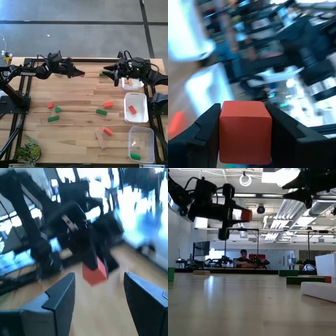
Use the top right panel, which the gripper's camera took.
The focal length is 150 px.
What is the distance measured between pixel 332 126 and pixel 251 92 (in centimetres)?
39.0

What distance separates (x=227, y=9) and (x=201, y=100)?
4.186 feet

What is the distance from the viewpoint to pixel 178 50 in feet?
1.222

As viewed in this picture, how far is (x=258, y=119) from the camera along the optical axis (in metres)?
0.084

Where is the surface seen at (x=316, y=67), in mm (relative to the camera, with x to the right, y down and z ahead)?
(123, -31, 316)

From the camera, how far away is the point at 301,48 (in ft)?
1.040

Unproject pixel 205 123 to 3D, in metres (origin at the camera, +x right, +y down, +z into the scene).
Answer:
(-0.023, 0.019, 0.071)

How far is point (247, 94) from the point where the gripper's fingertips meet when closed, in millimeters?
537

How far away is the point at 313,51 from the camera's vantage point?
31.4 centimetres

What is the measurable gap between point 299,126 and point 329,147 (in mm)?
30

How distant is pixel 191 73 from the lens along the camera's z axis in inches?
18.76

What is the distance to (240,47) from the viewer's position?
67.01 inches

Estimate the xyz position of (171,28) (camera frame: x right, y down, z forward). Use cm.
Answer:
(-19.7, -13.8, 34.8)

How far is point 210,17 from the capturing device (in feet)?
8.129

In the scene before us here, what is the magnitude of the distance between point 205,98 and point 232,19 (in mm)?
1378

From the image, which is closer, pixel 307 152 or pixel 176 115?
pixel 307 152

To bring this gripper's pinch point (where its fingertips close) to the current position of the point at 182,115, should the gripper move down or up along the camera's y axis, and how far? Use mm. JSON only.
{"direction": "down", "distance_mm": 65}

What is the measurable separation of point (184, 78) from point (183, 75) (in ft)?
0.033

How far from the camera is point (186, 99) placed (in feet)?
1.361

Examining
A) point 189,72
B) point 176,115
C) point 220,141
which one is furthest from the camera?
point 189,72

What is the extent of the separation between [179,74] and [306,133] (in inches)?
16.08

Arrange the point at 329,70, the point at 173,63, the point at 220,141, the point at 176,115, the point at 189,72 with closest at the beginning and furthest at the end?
the point at 220,141, the point at 329,70, the point at 176,115, the point at 173,63, the point at 189,72

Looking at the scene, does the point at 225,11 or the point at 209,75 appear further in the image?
the point at 225,11

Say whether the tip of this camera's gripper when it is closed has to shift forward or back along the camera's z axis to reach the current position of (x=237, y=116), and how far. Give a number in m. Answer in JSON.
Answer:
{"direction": "back", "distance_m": 0.027}

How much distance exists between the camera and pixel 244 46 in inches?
66.93

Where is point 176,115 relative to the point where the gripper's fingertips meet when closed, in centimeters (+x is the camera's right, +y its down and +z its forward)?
(-18.0, 6.0, 24.2)

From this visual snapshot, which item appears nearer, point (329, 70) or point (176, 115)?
point (329, 70)
